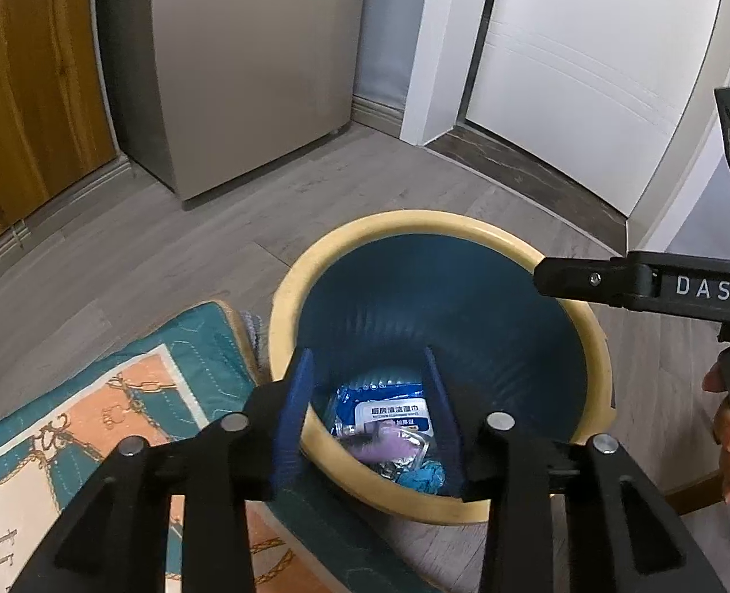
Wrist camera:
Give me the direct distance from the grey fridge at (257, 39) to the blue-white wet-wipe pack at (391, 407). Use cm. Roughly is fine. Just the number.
69
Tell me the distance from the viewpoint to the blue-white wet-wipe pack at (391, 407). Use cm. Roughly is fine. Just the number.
43
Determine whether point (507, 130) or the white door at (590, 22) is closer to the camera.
white door at (590, 22)
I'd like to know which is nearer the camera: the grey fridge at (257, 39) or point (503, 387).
point (503, 387)
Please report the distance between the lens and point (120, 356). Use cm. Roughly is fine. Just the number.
21
